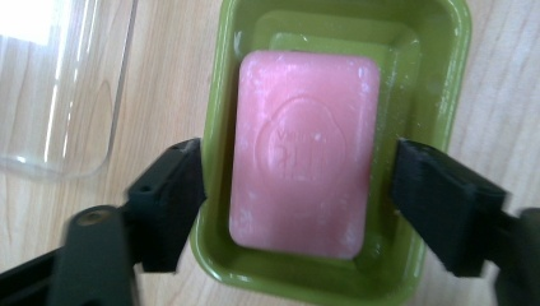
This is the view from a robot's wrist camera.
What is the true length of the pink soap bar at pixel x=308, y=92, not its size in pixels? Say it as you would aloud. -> Three inches
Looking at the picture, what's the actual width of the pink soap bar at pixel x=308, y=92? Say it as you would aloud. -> Two inches
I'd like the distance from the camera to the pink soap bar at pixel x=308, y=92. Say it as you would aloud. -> Four inches
